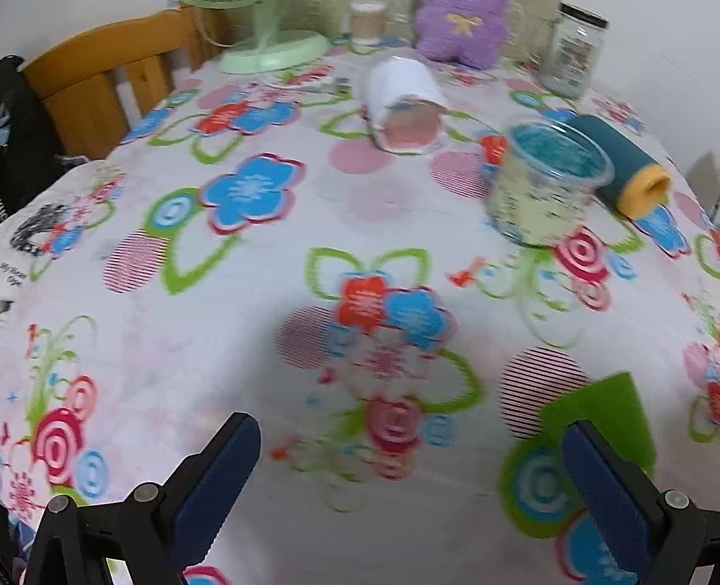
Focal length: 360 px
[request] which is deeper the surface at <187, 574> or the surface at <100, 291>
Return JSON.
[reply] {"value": "surface at <100, 291>"}
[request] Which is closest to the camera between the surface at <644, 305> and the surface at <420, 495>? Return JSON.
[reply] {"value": "surface at <420, 495>"}
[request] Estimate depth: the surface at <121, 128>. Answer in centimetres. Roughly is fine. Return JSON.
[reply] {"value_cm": 66}
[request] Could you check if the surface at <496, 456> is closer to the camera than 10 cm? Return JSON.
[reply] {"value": false}
